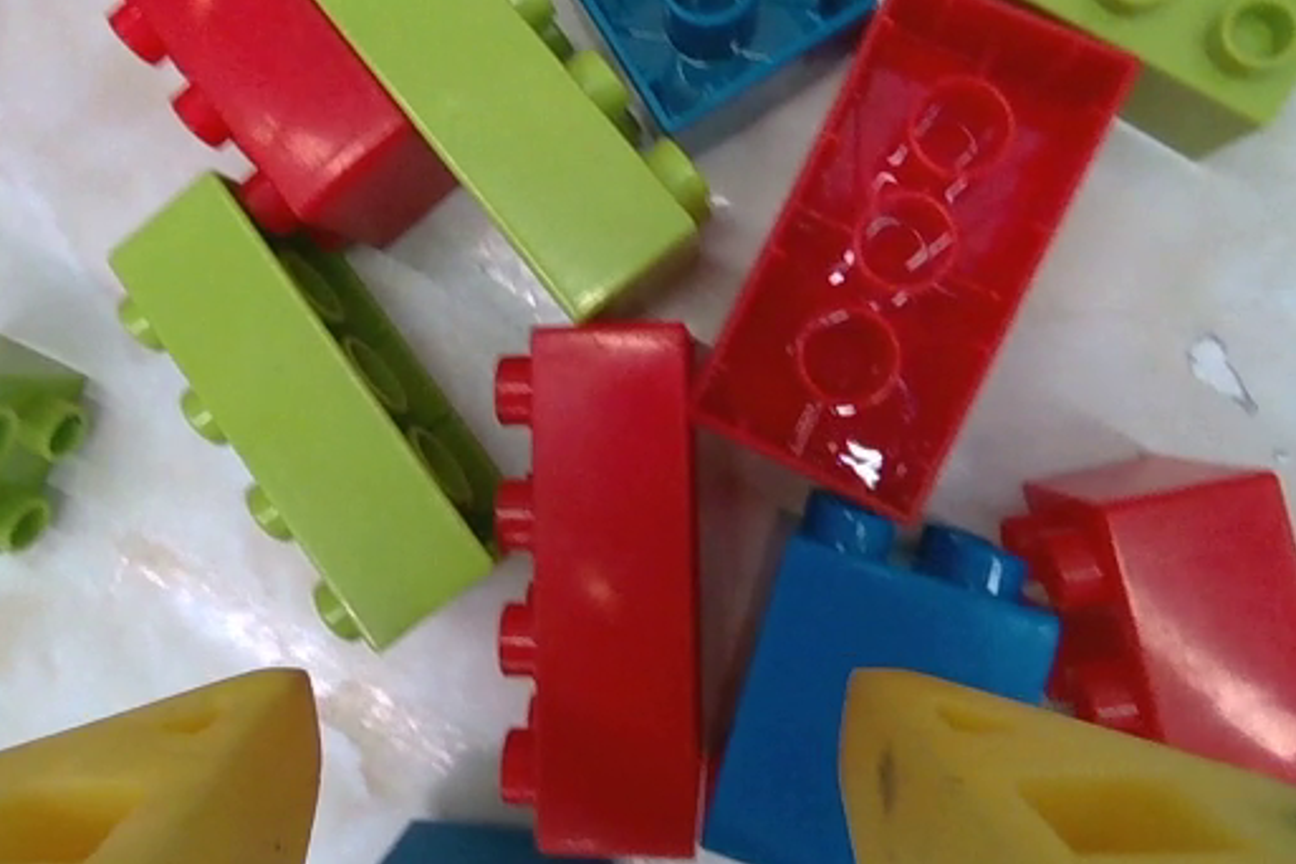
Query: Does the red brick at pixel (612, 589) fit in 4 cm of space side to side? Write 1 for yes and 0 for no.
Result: 1
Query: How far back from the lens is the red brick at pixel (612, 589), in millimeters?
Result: About 119 mm.
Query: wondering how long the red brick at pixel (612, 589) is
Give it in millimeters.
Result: My estimate is 64 mm.
